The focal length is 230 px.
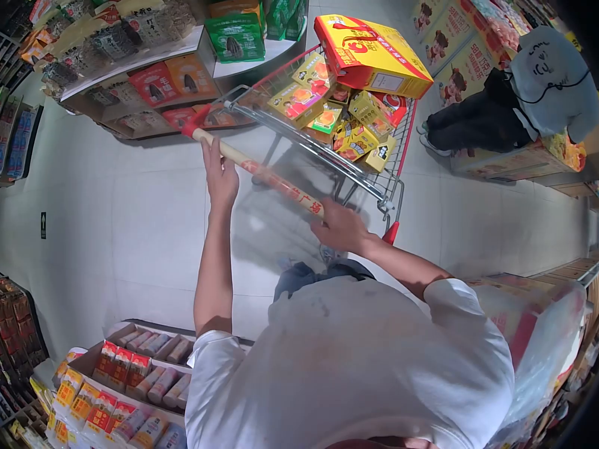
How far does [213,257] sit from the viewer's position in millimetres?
384

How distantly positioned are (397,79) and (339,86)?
8.16 inches

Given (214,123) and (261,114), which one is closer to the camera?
(261,114)

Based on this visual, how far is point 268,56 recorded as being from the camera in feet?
2.50

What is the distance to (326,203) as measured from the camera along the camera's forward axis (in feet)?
1.42

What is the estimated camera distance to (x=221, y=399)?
0.21 metres

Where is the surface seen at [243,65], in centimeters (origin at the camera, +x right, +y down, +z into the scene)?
(-20.5, -63.0, 73.0)

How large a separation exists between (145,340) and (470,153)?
8.140ft

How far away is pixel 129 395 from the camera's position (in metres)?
0.65

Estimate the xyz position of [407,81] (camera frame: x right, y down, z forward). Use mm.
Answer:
(348, -440, 557)

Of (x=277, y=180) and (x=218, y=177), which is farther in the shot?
(x=277, y=180)

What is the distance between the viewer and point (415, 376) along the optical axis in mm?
177

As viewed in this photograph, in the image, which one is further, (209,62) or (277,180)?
(209,62)

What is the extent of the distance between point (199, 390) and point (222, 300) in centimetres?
17.7

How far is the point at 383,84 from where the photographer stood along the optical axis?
57.0 cm

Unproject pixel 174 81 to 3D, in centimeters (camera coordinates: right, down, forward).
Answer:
(-54.1, -65.0, 77.0)

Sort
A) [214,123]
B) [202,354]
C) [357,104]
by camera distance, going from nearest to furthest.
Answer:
[202,354] < [357,104] < [214,123]

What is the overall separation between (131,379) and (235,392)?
1121mm

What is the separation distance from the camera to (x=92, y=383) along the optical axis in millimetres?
458

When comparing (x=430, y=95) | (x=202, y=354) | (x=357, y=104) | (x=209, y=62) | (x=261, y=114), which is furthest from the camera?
(x=430, y=95)

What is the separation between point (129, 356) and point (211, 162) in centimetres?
121.1

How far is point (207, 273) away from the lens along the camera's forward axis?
377 millimetres

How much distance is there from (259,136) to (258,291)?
1030 millimetres
